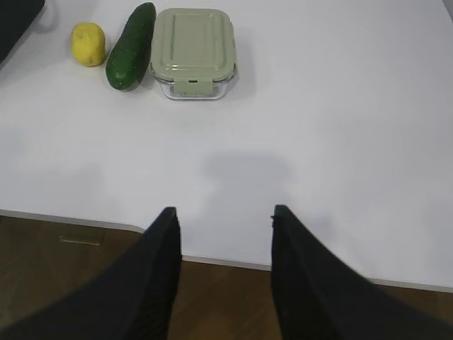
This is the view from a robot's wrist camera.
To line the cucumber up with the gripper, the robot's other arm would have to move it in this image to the right.
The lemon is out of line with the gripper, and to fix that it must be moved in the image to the right.
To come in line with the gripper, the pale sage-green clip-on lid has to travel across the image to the right.
